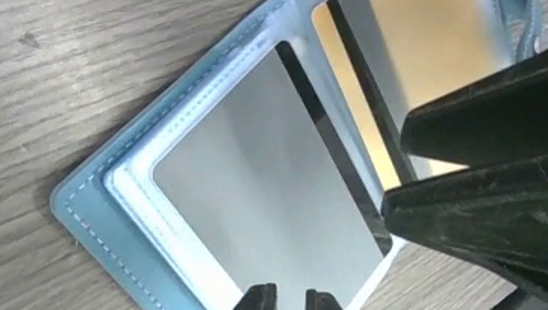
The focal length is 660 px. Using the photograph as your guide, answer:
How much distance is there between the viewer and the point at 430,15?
0.20 m

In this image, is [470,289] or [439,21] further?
[470,289]

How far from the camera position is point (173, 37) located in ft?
0.56

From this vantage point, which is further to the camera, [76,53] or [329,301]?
[76,53]

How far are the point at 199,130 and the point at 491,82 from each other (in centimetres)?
7.4

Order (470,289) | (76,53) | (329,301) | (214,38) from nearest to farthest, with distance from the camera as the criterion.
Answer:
(329,301), (76,53), (214,38), (470,289)

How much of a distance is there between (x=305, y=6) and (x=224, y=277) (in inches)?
3.11

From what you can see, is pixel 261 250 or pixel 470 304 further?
pixel 470 304

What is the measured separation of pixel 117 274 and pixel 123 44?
0.06 metres

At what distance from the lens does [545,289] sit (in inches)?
5.99

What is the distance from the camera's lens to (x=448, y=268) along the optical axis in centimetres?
26.1

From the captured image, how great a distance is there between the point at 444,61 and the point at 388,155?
1.36 inches

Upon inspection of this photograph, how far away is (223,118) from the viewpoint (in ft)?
0.57

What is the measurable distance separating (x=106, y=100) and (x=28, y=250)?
0.132 feet

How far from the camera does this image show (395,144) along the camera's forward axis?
21.0cm

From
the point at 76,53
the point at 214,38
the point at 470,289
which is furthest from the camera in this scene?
the point at 470,289

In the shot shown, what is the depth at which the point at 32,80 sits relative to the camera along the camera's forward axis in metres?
0.15

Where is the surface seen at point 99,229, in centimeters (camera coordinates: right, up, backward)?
(-4.2, -1.8, -16.0)

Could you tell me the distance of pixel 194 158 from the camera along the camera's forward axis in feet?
0.56

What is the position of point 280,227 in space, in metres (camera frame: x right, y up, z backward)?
(0.002, -0.022, -0.193)

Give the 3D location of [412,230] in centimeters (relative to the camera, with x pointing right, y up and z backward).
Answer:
(3.4, -1.8, -15.6)

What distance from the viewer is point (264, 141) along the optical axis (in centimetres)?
18.3
